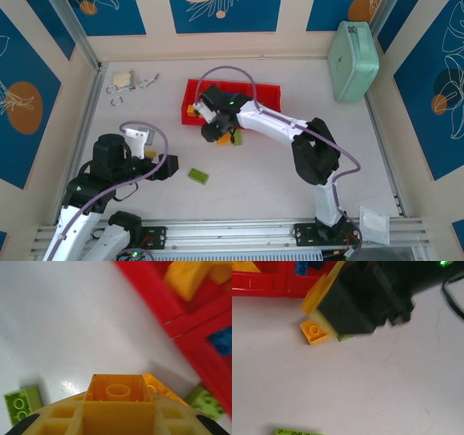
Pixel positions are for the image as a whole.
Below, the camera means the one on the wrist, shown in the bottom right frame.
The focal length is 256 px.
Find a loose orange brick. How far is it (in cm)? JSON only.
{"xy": [315, 331], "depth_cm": 35.6}
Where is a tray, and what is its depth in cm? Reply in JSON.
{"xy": [234, 287], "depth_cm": 30.7}
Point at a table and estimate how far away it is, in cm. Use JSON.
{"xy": [409, 420], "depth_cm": 39.4}
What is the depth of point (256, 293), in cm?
32.7
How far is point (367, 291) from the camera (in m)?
0.209
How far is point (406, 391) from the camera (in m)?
0.414
